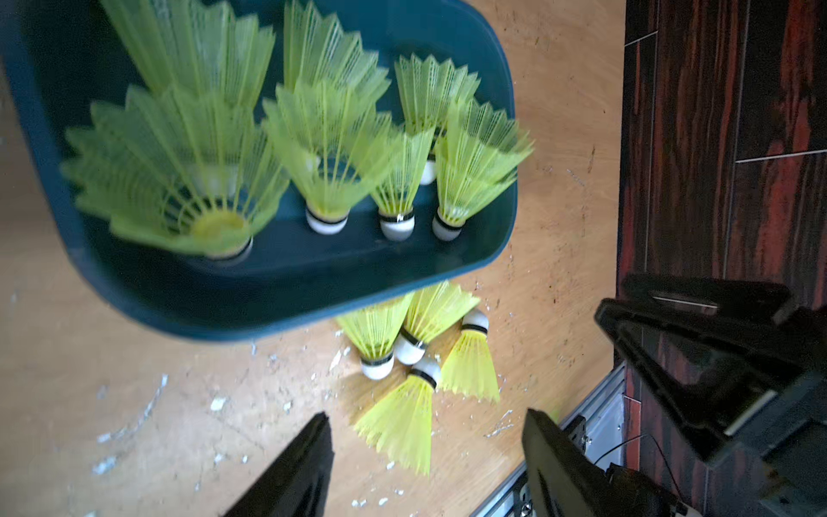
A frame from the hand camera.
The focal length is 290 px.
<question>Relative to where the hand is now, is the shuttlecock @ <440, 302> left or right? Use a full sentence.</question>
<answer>With the gripper as reference, the shuttlecock @ <440, 302> sits to the right.</answer>
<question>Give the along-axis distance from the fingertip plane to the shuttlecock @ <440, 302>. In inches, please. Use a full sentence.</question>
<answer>Along the tool axis, the shuttlecock @ <440, 302> sits beyond the tool tip by 5.2 inches.</answer>
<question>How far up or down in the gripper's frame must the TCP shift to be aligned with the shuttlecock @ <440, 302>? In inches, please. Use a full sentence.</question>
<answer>The up/down move of the end effector in its own frame that lines it up with the shuttlecock @ <440, 302> is 1.8 inches down.</answer>
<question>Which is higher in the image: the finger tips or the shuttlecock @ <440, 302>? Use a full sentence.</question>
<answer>In the image, the shuttlecock @ <440, 302> appears higher than the finger tips.</answer>
